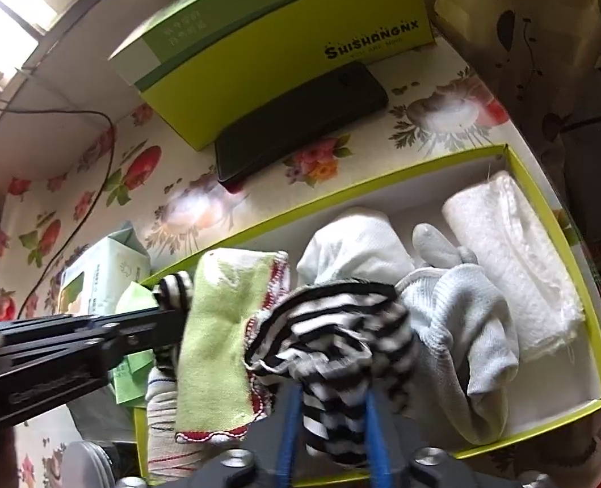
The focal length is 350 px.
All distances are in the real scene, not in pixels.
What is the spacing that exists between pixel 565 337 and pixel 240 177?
0.269 metres

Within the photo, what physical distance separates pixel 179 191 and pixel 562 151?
43.9 centimetres

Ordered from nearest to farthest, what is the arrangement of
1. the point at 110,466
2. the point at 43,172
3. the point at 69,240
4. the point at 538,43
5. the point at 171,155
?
1. the point at 110,466
2. the point at 538,43
3. the point at 171,155
4. the point at 69,240
5. the point at 43,172

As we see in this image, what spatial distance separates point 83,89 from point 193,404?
516mm

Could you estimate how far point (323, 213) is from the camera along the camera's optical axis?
0.219 metres

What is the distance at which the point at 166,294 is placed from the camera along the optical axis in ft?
0.607

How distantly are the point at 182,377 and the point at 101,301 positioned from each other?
4.81 inches

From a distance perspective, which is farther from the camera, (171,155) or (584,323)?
(171,155)

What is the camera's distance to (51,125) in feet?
1.518

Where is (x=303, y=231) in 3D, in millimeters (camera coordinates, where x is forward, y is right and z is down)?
(229, 2, -8)

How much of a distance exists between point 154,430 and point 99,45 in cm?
48.6

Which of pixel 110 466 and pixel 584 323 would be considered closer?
pixel 584 323

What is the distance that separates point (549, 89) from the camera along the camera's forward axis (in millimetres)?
272

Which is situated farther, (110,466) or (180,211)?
(180,211)

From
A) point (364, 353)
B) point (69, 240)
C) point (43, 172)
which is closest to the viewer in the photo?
point (364, 353)

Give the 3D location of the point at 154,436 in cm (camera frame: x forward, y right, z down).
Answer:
(17.8, -9.3, 11.4)

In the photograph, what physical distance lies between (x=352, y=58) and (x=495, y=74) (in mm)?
148

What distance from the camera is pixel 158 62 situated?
0.265 m

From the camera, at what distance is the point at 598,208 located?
13.04 inches

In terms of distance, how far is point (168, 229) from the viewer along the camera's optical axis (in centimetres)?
32.4

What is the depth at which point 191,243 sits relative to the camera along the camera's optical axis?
0.984 feet

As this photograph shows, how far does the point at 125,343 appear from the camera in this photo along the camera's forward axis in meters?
0.157

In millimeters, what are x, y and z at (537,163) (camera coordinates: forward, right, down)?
(189, 154, -60)
